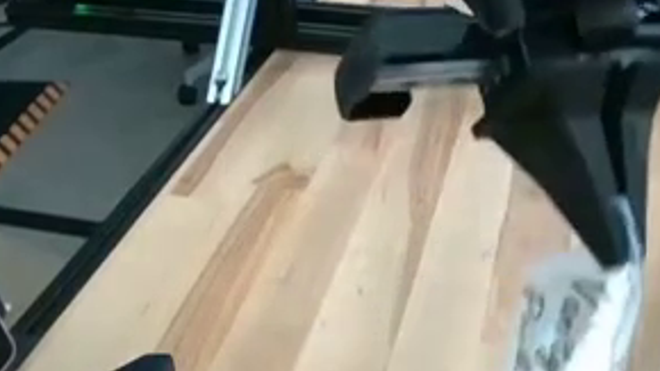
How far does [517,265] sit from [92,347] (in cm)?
24.6

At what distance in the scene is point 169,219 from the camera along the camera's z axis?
49.2cm

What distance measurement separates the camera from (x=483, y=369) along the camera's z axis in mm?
372

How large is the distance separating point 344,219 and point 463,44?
241mm

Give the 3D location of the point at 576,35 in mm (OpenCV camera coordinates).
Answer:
(91, -55, 277)

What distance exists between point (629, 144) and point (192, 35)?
1.774 feet

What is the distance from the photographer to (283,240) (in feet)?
1.543

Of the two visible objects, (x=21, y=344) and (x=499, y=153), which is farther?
(x=499, y=153)

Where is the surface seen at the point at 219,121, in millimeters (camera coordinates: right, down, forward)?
(-86, -49, 599)

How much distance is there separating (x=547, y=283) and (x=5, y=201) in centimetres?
201.4

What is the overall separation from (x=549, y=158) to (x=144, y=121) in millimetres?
2229

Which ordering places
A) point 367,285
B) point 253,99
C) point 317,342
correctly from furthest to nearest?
1. point 253,99
2. point 367,285
3. point 317,342

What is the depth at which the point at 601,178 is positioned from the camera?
0.270 meters

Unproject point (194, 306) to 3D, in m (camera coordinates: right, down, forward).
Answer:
(-0.076, 0.069, 0.423)

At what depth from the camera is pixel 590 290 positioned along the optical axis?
0.273 meters

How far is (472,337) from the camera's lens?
0.391 m

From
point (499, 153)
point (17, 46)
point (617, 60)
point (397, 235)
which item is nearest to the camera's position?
point (617, 60)

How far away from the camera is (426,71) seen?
0.260 m

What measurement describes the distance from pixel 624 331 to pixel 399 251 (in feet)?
0.653

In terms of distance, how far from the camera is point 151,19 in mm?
751

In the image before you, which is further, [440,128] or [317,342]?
[440,128]

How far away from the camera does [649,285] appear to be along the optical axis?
41.8 cm

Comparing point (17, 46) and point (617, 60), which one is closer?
point (617, 60)
